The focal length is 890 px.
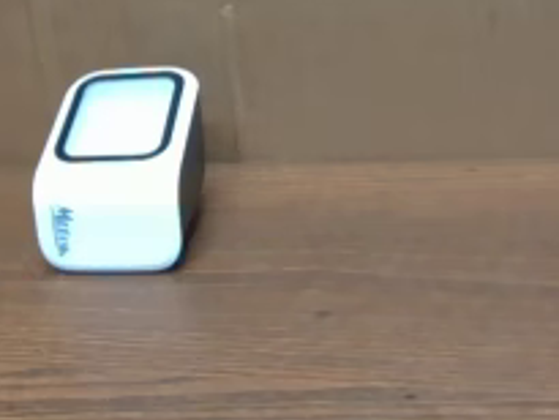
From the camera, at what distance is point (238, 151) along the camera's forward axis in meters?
0.665

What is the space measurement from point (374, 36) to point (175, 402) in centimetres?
30.6

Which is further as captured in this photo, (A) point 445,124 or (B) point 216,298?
(A) point 445,124

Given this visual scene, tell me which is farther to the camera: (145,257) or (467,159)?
(467,159)

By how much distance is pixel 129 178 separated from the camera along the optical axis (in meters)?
0.505

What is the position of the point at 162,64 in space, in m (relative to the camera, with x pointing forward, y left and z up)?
(0.645, 0.087, 0.107)

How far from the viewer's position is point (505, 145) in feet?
2.049

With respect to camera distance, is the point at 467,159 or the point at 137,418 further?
the point at 467,159

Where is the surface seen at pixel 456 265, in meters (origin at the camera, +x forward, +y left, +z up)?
(0.506, -0.097, -0.031)

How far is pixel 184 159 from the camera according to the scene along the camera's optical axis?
521mm

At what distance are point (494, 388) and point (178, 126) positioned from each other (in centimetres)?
23.9

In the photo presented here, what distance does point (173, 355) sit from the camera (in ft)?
1.468

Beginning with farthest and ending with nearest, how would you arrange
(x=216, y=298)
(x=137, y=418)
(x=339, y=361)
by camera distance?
(x=216, y=298)
(x=339, y=361)
(x=137, y=418)

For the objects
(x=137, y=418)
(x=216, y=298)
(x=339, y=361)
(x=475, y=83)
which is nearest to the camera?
(x=137, y=418)

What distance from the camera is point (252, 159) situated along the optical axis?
0.665 metres

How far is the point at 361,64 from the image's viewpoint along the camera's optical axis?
61.7 cm

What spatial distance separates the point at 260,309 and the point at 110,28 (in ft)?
0.889

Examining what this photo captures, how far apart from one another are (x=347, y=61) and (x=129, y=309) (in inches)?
9.52

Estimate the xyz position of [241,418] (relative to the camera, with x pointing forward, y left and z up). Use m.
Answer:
(0.400, 0.018, -0.094)

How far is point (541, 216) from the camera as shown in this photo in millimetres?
552

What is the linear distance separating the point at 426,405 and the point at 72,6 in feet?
1.306

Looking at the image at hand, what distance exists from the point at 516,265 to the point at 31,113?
388mm

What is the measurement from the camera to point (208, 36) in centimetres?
62.9
